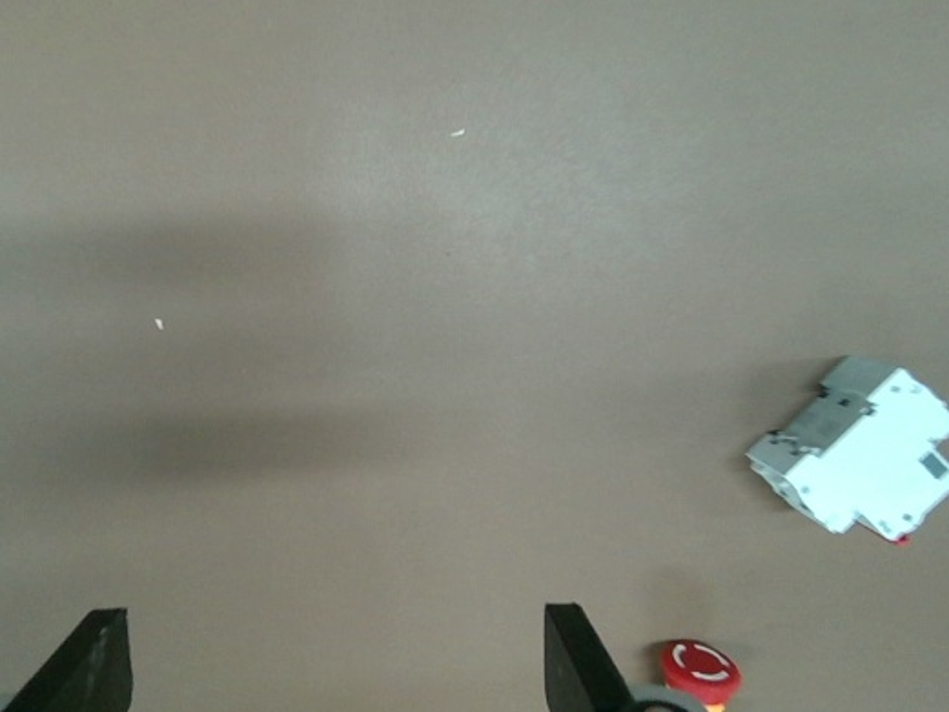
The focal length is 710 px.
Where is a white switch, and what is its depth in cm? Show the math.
Position in the image: (857, 472)
Opposite edges: (806, 514), (931, 392)
Size in the image = √((931 − 806)² + (514 − 392)²) = 175 px
Actual size ≈ 7.9 cm
Depth = focal length × actual size / size in the image = 710 × 7.9 / 175 = 32.1 cm
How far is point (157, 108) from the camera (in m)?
0.319
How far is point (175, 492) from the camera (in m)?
0.356
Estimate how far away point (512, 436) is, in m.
0.356
